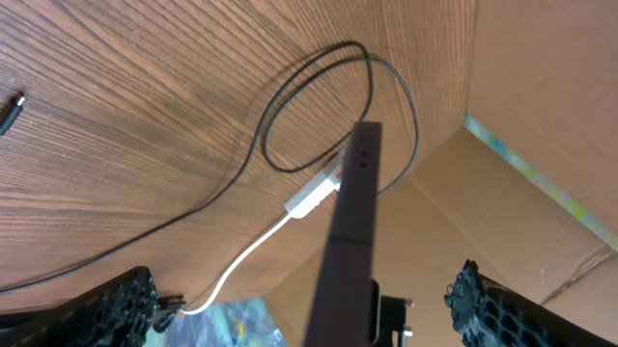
the camera and the point at (159, 88) less than 200 mm apart? Answer yes or no.
Answer: no
In terms of distance from the camera, by what margin does the point at (446, 285) exceed the point at (440, 85)? Answer in millimeters.
Answer: 184 mm
I need to know: is the point at (284, 103) nearer the camera than the point at (322, 169) is? Answer yes or no.
Answer: yes
Tell me the distance from the viewpoint to the point at (442, 98). Answer in millimeters.
Answer: 675 mm
